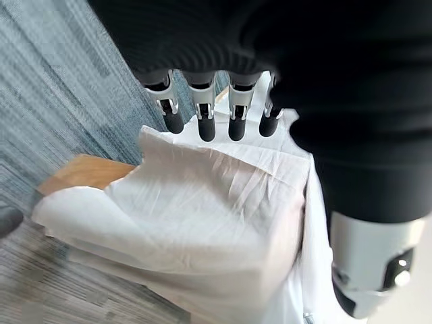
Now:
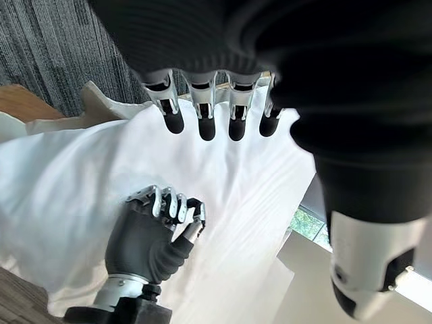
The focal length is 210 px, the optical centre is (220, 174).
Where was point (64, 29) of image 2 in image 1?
[94, 89]
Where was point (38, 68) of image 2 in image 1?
[89, 133]
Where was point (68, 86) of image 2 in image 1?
[117, 138]
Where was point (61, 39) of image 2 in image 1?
[95, 99]
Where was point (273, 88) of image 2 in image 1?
on the gripper
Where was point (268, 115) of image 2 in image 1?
on the gripper
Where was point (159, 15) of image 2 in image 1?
on the gripper
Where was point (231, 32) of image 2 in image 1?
on the gripper
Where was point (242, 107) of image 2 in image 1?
on the gripper
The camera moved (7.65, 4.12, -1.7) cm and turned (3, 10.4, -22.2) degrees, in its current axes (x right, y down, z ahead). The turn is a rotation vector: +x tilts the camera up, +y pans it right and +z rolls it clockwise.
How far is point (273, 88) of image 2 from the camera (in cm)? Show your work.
Match in image 1: it moves with the camera, so can't triangulate
Depth ≈ 6.4 cm
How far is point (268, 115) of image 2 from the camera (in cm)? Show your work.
Match in image 1: it moves with the camera, so can't triangulate
Depth ≈ 17.1 cm
